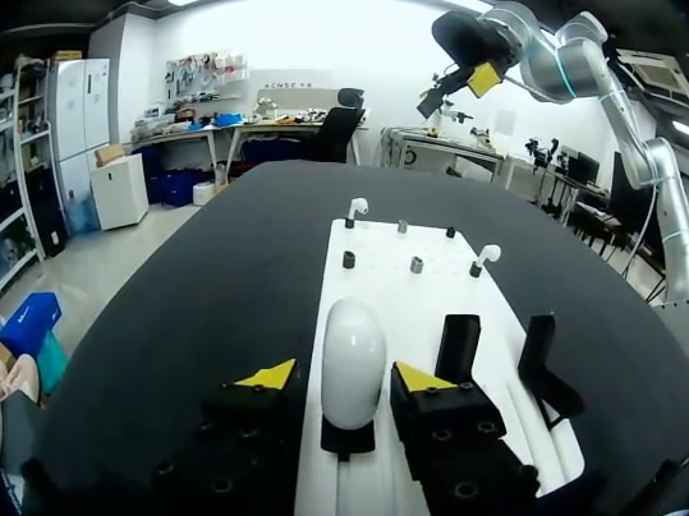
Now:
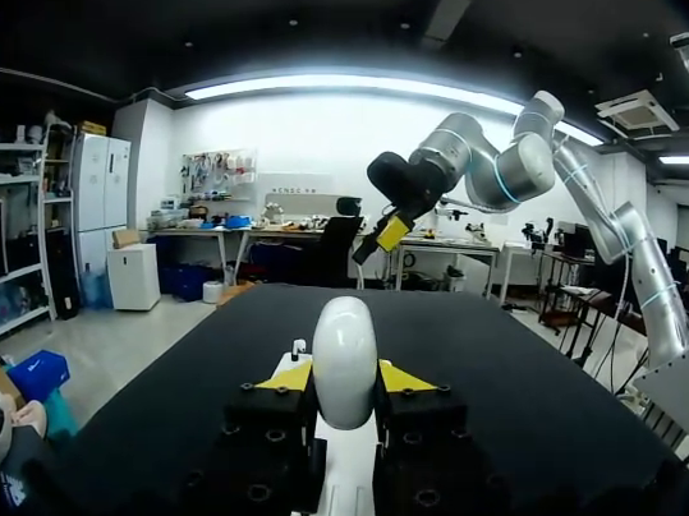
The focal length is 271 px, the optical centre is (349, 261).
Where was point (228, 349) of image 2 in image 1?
[254, 223]
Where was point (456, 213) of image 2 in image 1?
[461, 116]
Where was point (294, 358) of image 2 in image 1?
[350, 224]
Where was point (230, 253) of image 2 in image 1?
[221, 152]
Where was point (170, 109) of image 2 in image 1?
[151, 19]
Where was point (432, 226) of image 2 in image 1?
[435, 126]
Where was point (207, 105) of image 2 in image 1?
[192, 9]
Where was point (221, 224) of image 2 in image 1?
[211, 123]
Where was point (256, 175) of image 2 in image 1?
[247, 72]
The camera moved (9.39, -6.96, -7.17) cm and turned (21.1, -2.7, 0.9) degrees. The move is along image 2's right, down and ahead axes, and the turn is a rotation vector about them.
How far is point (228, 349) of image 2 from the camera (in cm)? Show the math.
Match in image 1: (254, 223)
Lens distortion: too large to triangulate
Depth by eye ≈ 38.9 cm
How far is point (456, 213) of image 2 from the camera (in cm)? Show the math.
Match in image 1: (461, 116)
Lens distortion: too large to triangulate
Depth by eye ≈ 258.6 cm
